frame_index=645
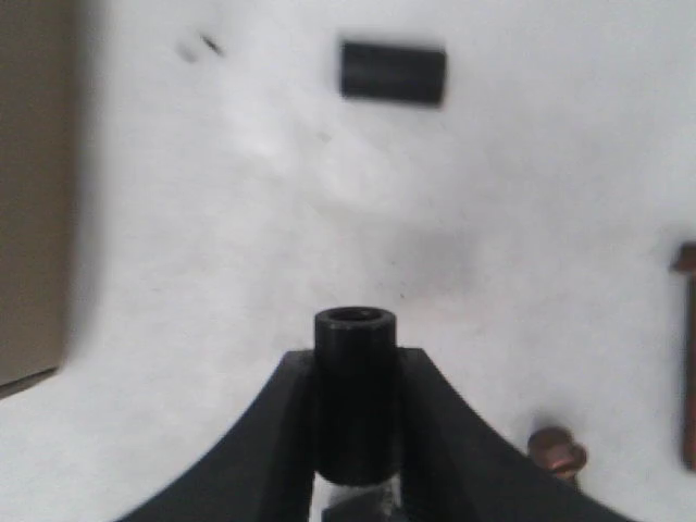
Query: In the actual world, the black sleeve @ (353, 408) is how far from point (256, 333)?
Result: 121 millimeters.
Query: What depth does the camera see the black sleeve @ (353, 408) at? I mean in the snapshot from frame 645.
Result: 103 millimeters.
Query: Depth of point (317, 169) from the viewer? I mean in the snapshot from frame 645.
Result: 223 millimeters.
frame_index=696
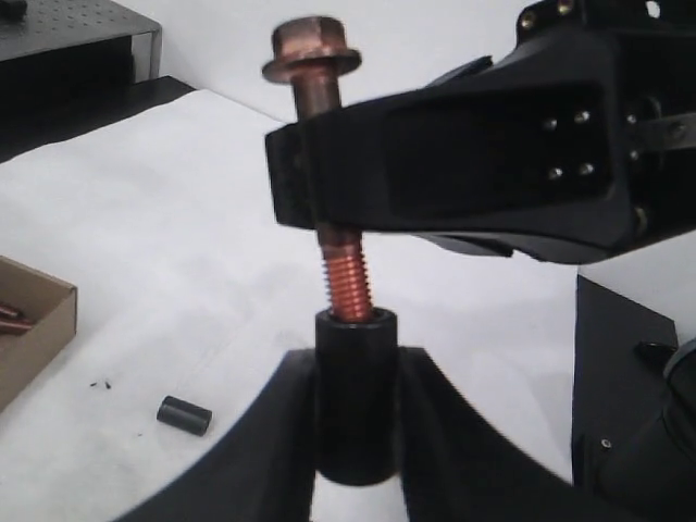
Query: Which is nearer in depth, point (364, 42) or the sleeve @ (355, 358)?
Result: The sleeve @ (355, 358).
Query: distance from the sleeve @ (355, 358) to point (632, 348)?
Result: 569 millimeters.
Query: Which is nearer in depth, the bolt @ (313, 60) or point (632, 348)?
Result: The bolt @ (313, 60).
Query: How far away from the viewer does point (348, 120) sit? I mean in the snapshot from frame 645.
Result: 224 millimeters.
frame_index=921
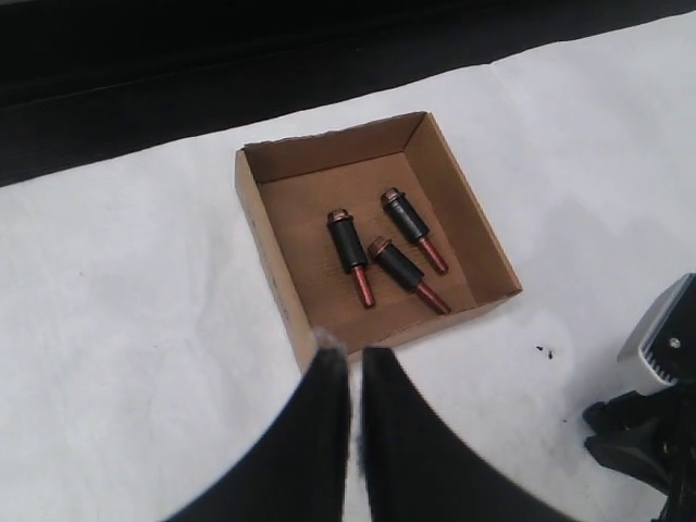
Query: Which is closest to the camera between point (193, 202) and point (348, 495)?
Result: Point (348, 495).
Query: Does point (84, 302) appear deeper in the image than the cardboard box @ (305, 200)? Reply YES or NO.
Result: NO.
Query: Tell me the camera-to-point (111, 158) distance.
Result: 387 millimeters.
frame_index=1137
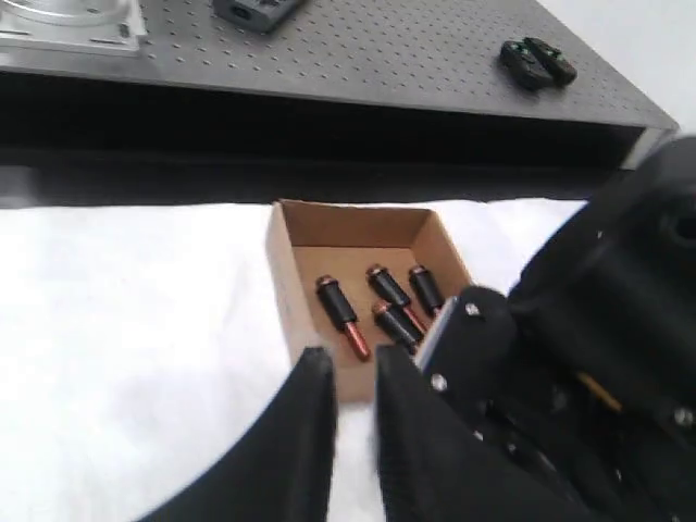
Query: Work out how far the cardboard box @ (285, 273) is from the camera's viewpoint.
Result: 398 millimeters.
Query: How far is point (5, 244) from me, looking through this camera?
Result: 388 millimeters.
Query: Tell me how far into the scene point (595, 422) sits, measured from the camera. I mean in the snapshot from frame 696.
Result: 475 millimeters.
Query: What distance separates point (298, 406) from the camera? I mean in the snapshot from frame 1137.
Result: 89 millimeters.
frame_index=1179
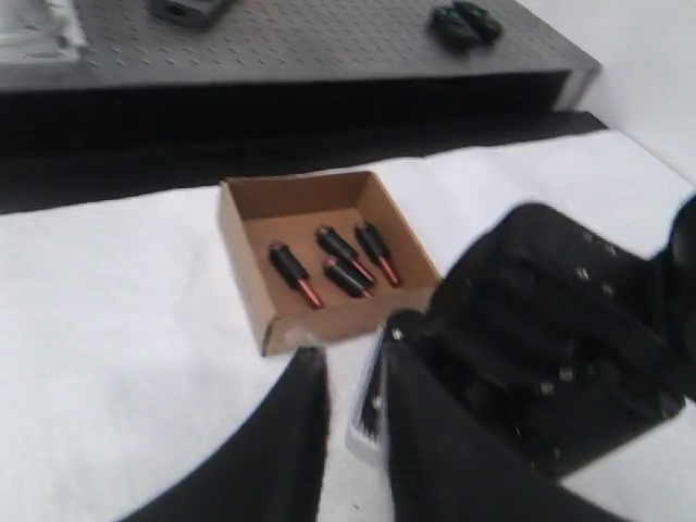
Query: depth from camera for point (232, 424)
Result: 379 millimeters.
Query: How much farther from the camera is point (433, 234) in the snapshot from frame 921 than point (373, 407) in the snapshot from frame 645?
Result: 310 millimeters.
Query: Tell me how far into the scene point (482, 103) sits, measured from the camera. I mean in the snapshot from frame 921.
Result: 485 millimeters.
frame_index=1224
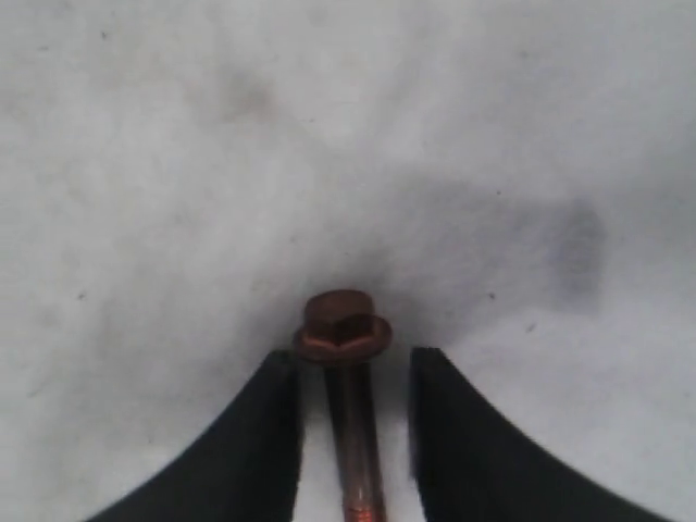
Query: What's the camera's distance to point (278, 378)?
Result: 99 millimeters.
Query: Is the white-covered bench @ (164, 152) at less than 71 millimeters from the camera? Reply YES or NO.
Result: NO.
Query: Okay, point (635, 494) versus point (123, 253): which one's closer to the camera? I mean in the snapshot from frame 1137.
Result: Point (635, 494).
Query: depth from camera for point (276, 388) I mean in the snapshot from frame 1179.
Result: 97 millimeters.
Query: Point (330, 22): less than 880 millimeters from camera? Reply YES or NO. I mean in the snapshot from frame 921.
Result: YES.
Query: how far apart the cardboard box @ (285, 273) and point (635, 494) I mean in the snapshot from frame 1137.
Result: 273 millimeters.
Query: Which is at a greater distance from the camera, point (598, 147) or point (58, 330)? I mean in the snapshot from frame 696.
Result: Point (58, 330).
